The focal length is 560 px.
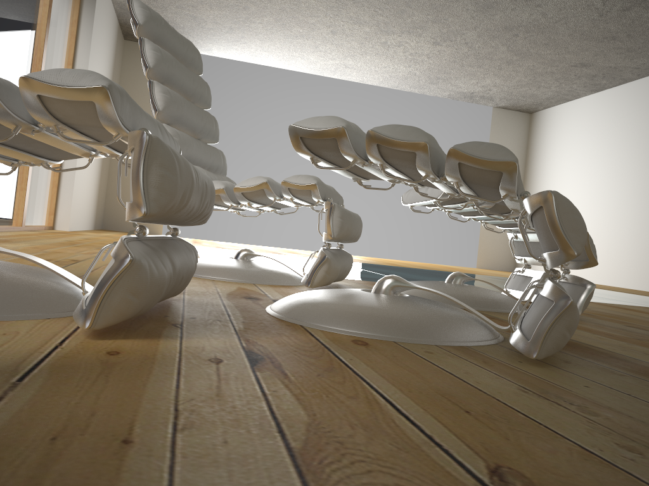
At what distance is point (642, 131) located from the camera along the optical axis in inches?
253

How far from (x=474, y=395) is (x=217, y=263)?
1419mm

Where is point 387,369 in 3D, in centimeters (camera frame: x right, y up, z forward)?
(9, -21, 80)

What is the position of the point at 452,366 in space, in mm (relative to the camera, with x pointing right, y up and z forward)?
(201, -219, 878)

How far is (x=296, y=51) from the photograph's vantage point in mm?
6922

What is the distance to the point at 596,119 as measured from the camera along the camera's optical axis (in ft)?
23.7

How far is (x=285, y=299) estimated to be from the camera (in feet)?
4.21

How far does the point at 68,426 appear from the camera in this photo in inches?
18.0

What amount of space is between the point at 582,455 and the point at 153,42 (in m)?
2.04

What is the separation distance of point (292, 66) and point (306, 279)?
618 centimetres

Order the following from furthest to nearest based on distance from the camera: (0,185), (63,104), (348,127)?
(0,185) > (348,127) > (63,104)

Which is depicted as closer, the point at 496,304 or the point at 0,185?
the point at 496,304

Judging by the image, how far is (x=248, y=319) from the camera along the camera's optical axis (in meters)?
1.12

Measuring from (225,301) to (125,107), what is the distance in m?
0.61

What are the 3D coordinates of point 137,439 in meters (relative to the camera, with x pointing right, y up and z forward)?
(-0.15, -0.17, 0.45)

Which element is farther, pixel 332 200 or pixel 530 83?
pixel 530 83

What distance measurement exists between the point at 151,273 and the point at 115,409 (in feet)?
1.17

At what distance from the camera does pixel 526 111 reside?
8.49 m

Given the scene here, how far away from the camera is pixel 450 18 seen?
17.9 feet

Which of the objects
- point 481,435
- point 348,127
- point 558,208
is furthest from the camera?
point 348,127

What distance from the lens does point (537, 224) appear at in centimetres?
100

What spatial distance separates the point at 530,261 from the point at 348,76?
5.92 metres
